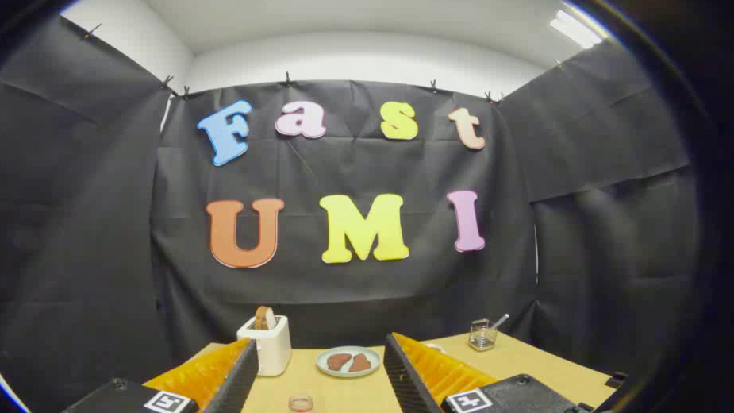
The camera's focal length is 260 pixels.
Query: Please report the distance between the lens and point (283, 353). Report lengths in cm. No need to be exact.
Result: Around 56 cm
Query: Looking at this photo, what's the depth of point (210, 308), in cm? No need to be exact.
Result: Around 74 cm
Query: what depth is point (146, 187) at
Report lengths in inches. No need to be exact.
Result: Around 31 in
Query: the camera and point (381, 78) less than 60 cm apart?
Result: No
